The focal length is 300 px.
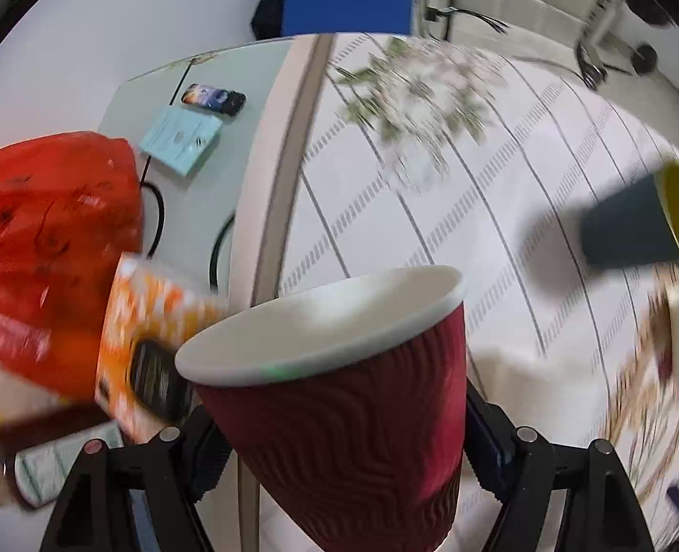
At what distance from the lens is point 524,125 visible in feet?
0.62

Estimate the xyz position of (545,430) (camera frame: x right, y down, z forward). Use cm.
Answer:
(16.4, 12.0, 16.7)

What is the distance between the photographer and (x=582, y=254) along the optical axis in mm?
174

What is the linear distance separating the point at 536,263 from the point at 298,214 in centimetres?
17.9

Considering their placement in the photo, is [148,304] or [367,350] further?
[148,304]

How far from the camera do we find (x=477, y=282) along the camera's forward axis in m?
0.19

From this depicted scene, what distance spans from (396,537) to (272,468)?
50 millimetres

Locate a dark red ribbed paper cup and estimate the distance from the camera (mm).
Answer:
(354, 414), 53 mm

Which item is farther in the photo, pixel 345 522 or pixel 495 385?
pixel 495 385

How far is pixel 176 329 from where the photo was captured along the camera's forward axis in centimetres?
16.0

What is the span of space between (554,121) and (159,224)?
1.210ft

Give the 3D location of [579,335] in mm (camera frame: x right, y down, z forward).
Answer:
(188, 44, 170)

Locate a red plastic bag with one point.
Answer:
(42, 250)

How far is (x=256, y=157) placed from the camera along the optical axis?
0.21 m

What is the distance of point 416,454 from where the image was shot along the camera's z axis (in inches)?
2.35

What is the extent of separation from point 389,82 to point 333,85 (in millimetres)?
47

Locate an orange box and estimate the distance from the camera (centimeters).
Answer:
(152,342), 16.0 centimeters

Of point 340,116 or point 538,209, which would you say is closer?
point 538,209

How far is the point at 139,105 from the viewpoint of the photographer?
9.85 inches

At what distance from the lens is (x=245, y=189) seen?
0.21 metres
